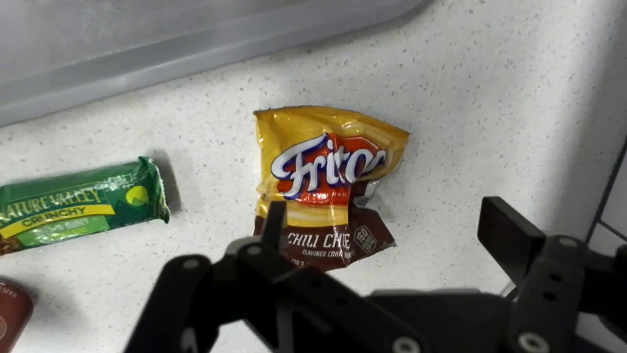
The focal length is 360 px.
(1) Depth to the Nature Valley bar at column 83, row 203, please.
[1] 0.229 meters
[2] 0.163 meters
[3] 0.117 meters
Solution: 1
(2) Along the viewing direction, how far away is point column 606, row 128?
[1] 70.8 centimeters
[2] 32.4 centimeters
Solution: 2
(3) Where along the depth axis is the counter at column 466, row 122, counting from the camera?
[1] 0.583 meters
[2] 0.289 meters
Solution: 2
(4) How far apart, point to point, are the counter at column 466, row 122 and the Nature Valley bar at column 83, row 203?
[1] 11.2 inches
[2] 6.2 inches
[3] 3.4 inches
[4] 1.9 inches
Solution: 1
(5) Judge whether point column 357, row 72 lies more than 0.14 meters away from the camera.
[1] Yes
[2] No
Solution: 1
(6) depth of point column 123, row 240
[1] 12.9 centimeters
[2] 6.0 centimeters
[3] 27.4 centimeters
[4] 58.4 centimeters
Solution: 3
